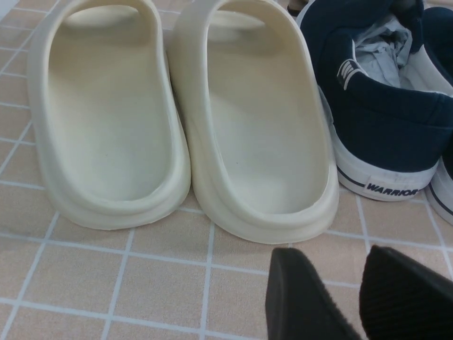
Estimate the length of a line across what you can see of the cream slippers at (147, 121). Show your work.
Actual size ≈ 21.4 cm
Edges: (33, 121), (325, 121)
Size in the image = 325 − 33 = 292 px
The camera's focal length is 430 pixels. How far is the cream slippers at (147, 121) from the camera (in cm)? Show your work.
Depth = focal length × actual size / size in the image = 430 × 21.4 / 292 = 31.5 cm
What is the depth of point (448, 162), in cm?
30.9
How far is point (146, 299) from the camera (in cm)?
24.9
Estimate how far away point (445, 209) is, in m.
0.310
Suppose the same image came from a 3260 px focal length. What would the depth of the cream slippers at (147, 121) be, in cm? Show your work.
Depth = focal length × actual size / size in the image = 3260 × 21.4 / 292 = 238.9 cm
